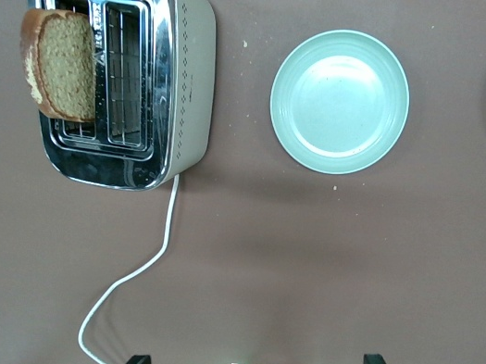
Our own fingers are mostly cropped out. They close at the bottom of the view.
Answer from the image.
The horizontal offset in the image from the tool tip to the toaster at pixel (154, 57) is 12.1cm left.
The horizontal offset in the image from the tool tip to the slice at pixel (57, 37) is 20.6cm left.
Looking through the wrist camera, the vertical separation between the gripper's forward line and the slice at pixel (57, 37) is 22.8cm up.
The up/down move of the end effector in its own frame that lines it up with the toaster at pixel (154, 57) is 21.6cm up.
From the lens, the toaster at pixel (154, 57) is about 36.5cm away.
